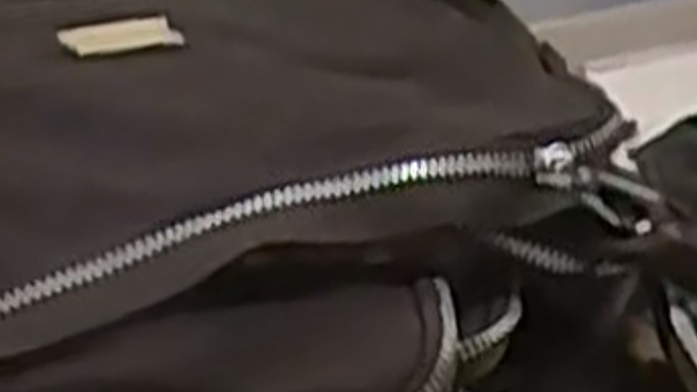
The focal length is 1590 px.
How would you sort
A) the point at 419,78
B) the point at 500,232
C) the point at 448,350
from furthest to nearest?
the point at 419,78 > the point at 500,232 > the point at 448,350

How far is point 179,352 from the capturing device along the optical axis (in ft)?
1.119

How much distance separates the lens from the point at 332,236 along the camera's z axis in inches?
14.55

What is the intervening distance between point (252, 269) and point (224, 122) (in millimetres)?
51

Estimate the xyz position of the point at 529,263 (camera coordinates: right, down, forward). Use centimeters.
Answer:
(4.4, 1.6, 38.5)

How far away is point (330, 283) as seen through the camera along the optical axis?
363mm

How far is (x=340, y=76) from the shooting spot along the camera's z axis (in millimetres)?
434

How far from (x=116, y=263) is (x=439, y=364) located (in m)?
0.077

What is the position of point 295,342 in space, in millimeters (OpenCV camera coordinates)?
(-12, 32, 347)

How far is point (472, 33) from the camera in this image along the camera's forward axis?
47.4 cm

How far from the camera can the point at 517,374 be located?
38.1 centimetres

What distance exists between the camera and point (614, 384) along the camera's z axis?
17.30 inches

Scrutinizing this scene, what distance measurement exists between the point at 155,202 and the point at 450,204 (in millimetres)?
70

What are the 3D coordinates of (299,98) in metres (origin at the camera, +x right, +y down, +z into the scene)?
(-0.013, -0.025, 0.415)

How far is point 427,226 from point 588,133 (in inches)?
2.16

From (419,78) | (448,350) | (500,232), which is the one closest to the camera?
(448,350)

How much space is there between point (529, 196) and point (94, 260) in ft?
0.357

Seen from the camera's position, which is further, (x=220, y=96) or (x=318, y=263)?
(x=220, y=96)

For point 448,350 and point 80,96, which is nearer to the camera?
point 448,350

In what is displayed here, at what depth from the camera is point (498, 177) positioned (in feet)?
1.271

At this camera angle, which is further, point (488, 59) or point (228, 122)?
point (488, 59)

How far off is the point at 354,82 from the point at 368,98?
0.046 feet

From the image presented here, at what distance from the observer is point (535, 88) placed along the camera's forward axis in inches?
17.50
